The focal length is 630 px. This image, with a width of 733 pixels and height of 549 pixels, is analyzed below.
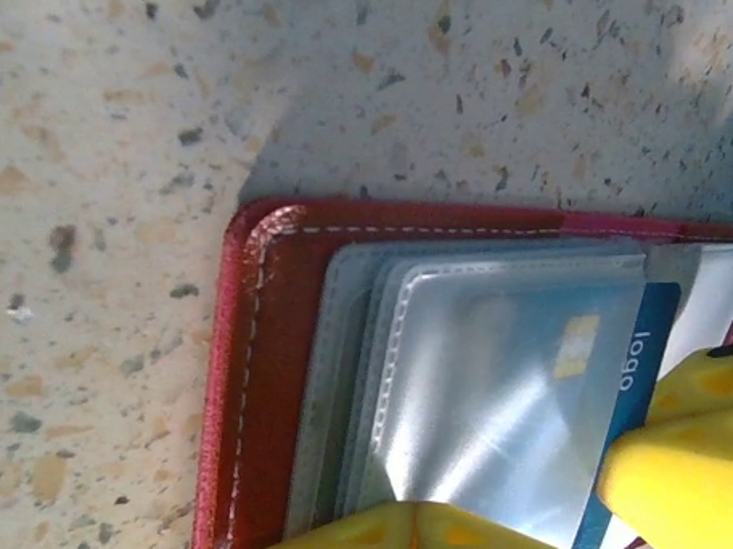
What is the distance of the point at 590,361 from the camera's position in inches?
4.20

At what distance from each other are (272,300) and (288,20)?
2.8 cm

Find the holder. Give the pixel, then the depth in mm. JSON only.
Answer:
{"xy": [262, 405], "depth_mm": 72}

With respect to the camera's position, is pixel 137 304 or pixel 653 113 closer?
pixel 137 304

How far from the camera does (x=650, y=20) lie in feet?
0.33

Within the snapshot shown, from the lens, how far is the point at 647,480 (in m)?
0.11

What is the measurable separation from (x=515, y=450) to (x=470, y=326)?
0.098ft

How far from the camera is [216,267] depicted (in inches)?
2.65

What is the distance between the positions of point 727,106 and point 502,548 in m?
0.11

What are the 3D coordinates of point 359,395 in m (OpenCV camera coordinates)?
(-0.001, 0.015, 0.079)

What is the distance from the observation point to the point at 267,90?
6.3 cm

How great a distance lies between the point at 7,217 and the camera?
5.3cm

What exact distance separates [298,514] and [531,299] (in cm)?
4.5

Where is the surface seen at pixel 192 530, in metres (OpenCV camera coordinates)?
(-0.022, 0.033, 0.079)

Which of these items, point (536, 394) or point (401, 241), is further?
point (536, 394)

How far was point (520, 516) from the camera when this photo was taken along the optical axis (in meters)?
0.11

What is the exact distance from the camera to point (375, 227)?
0.244ft

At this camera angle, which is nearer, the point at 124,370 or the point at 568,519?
the point at 124,370
